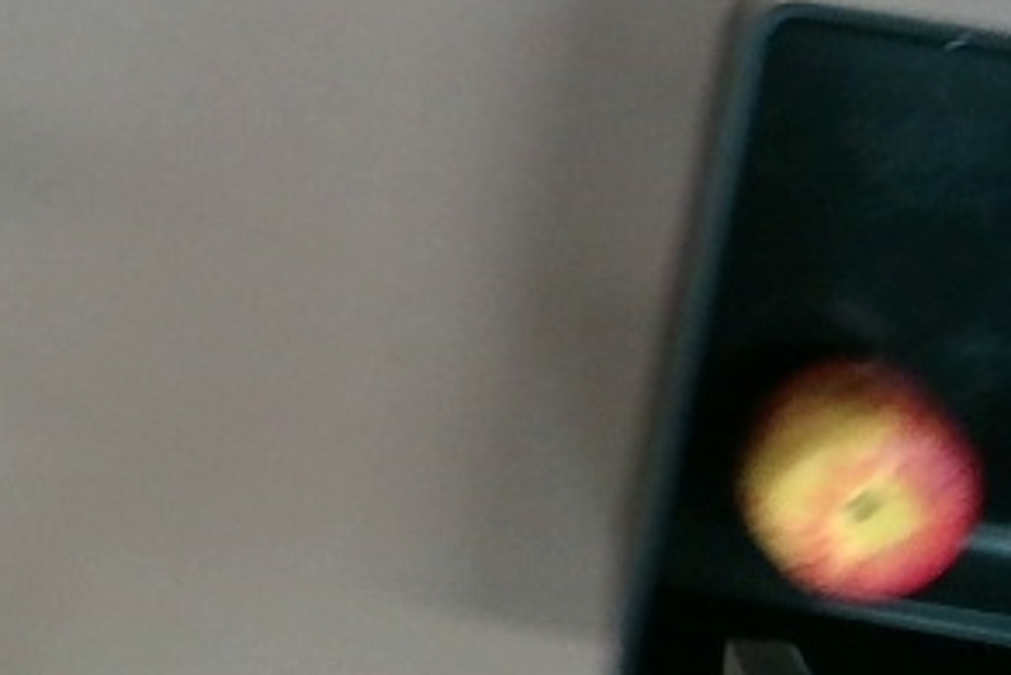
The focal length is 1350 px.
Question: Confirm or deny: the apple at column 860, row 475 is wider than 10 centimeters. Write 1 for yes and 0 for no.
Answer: 0

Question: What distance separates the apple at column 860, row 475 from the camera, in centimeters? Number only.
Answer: 41.9

